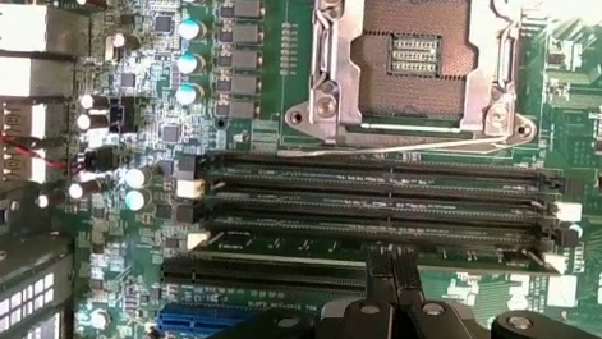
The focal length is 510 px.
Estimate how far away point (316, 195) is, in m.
0.208
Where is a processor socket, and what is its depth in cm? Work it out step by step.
Position in the image: (416, 37)
Endpoints: (313, 52), (515, 52)
Span in the image = 515 − 313 = 202 px
Physical span ≈ 8.1 cm
Distance from the camera = focal length × physical span ÷ span in the image = 510 × 8.1 ÷ 202 = 20.5 cm
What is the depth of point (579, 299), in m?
0.209
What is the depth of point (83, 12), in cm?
20.9
